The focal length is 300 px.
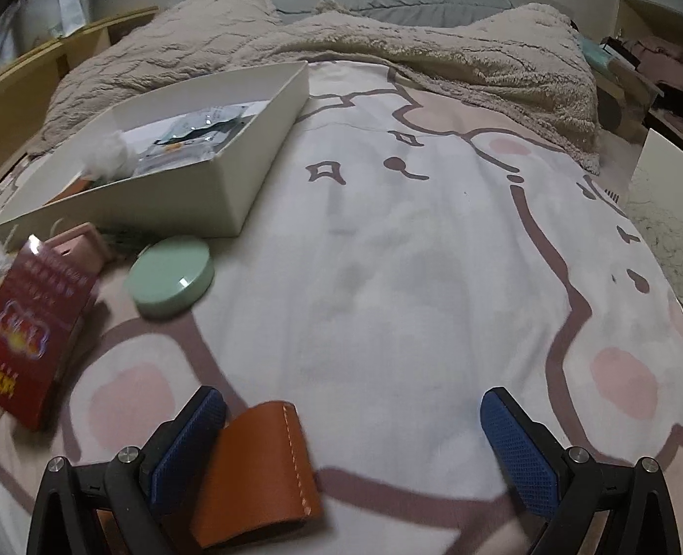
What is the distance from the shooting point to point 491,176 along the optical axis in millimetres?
204

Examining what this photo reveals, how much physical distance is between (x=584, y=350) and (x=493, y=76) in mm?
372

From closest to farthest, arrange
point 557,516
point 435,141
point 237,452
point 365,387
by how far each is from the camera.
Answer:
point 557,516 < point 237,452 < point 365,387 < point 435,141

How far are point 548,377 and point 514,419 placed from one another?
4.4 centimetres

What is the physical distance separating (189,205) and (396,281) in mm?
114

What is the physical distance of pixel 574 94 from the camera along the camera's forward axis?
0.840 feet

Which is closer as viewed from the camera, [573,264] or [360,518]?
[360,518]

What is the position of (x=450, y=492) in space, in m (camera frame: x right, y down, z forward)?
(0.036, 0.070, 0.077)

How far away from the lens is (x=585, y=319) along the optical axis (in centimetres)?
11.9

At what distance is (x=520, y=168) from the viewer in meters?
0.217

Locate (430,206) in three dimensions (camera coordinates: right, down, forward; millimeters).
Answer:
(53, -43, 175)

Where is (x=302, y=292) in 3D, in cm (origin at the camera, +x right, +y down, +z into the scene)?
(-1.7, 0.7, 13.6)

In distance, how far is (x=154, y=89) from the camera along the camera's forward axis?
1.569 ft

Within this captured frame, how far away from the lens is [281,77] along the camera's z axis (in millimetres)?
310

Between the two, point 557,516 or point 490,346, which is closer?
point 557,516

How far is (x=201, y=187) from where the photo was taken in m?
0.136

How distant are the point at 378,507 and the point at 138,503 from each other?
2.83 inches

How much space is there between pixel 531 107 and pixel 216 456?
465 mm

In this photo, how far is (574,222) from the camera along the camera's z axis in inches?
6.69

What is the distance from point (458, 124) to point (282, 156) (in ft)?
0.631

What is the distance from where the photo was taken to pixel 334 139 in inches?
9.13

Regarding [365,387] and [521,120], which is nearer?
[365,387]

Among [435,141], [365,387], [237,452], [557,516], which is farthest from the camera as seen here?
[435,141]
